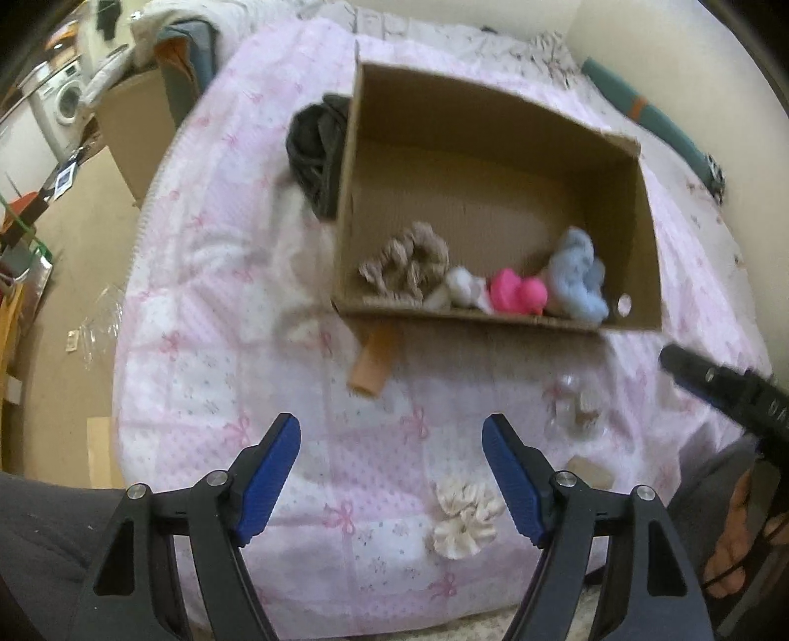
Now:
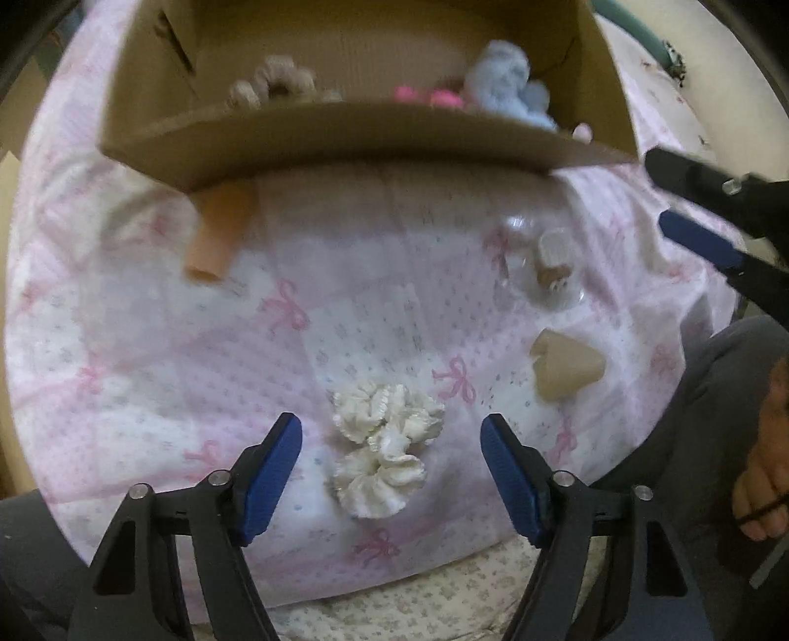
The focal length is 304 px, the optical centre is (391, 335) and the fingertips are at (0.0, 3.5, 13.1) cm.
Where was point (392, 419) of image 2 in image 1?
[478, 502]
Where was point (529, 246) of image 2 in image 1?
[573, 396]
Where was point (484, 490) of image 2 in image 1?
[519, 558]
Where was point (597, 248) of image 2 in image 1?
[622, 394]
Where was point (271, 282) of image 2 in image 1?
[408, 405]
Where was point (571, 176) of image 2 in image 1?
[612, 336]
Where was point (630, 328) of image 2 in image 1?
[641, 453]
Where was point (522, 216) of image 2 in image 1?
[572, 374]
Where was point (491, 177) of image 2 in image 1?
[556, 342]
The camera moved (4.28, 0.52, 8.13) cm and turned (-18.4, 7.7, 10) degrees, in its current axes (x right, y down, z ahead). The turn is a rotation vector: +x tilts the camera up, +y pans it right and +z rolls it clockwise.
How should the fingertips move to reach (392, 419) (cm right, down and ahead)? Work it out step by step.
In image 1: (478, 502)
Lens distortion: too large to triangulate
Depth by eye: about 11.7 cm
Right of the camera = (x - centre x) * depth / focal length = (392 - 391) * 11.7 / 304 = 0.0 cm
Down from the camera = (y - centre y) * depth / focal length = (419 - 335) * 11.7 / 304 = 3.2 cm
From the fingertips = (right, down, depth) - fingertips = (0.0, 3.2, 11.7) - (0.0, 3.5, 13.1) = (0.0, -0.3, -1.4) cm
Between the fingers? yes
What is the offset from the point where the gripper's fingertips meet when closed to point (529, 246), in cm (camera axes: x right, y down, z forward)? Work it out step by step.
In image 1: (573, 396)
Lens distortion: too large to triangulate
Depth by eye: about 16.9 cm
Right of the camera: about 8.6 cm
Down from the camera: about -5.5 cm
From the fingertips = (right, down, depth) - fingertips = (8.6, -5.5, 16.9) - (0.0, 3.5, 13.1) = (8.6, -9.0, 3.8) cm
Between the fingers? no
